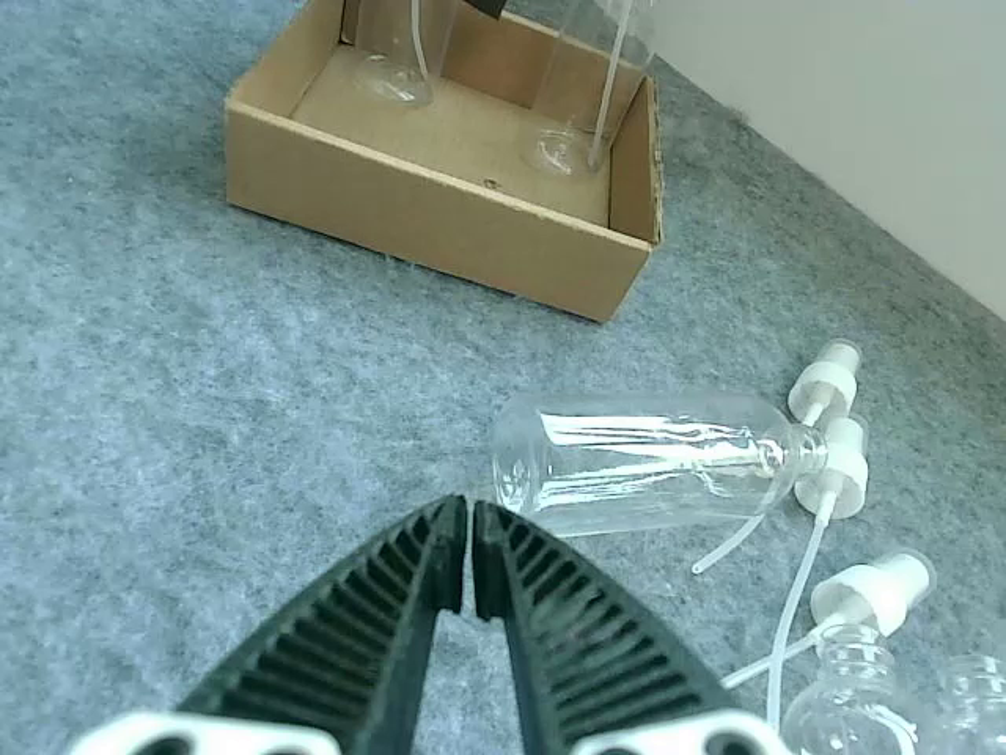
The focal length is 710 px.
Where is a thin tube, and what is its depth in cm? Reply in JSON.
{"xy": [774, 708], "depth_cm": 20.3}
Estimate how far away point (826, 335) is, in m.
0.330
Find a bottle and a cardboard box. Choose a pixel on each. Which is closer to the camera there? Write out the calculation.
Bottle: at (854, 711), depth ≈ 18.1 cm
Cardboard box: at (431, 187), depth ≈ 24.1 cm
Comparison: 18.1 < 24.1
Answer: bottle
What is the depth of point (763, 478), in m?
0.253
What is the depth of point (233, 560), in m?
0.182
